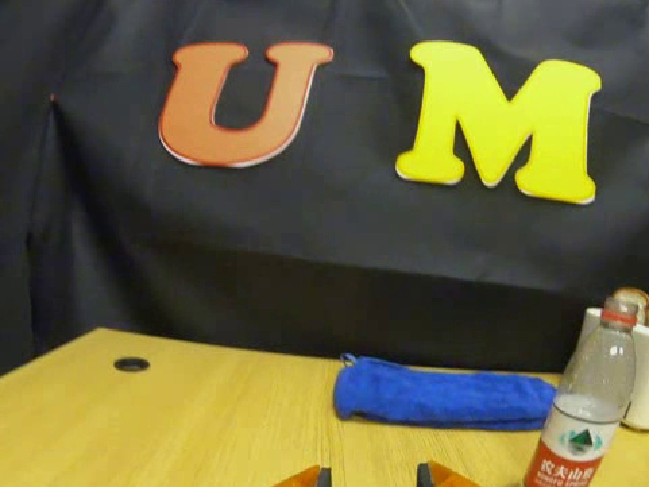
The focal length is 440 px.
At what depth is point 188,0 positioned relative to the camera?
0.78m

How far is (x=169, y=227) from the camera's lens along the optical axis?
0.70m

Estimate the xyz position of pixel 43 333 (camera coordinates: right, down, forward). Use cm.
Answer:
(-57.3, 18.0, 71.8)

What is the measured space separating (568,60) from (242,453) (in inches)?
33.64

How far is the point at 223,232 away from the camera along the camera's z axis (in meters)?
0.68

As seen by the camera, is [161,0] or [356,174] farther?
[161,0]

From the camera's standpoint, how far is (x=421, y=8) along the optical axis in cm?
69.1

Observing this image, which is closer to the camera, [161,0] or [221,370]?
[221,370]

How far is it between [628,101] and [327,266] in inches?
25.52

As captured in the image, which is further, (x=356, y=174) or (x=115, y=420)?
(x=356, y=174)

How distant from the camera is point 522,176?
63.4 centimetres

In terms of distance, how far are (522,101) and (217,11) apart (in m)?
0.64

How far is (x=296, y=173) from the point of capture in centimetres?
68.5

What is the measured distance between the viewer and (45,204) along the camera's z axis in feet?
2.39

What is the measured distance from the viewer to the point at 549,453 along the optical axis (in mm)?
240

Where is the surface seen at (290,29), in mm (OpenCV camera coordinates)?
(-79, -474, 743)

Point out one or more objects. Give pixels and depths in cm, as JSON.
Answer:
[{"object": "tabletop", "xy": [92, 449], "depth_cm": 31.3}]

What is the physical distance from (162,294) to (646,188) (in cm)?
86.7
